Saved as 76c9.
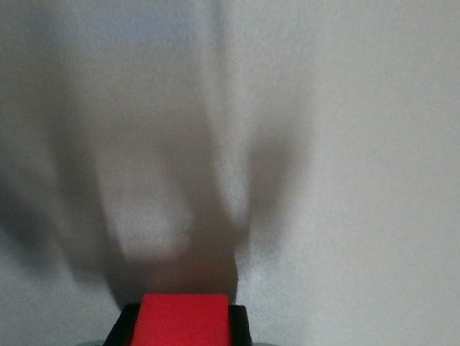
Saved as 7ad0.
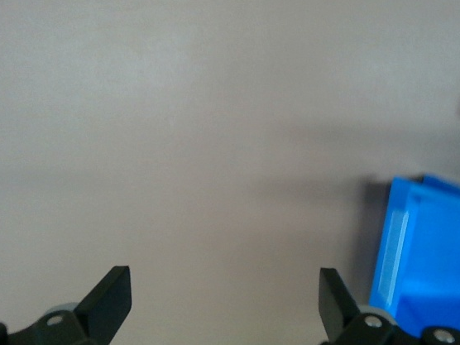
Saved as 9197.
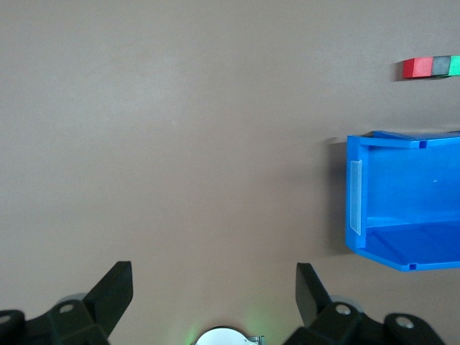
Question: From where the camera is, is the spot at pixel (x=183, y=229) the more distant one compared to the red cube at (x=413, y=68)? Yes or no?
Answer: Yes.

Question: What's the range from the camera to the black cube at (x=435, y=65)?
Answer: 52.2 centimeters.

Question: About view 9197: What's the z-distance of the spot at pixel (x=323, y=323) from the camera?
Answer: 9.8 centimeters.

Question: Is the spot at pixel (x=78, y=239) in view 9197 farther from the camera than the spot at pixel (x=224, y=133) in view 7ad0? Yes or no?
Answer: Yes.

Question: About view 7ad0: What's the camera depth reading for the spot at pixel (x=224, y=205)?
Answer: 53.1 centimeters.

